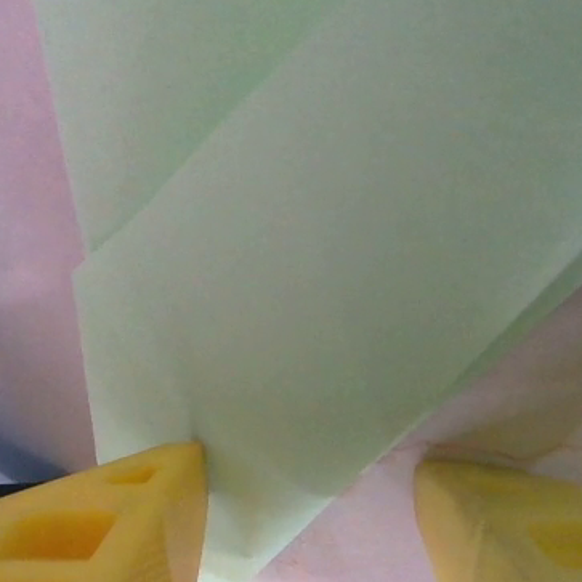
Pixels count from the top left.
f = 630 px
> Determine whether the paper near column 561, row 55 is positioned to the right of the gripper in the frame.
Yes
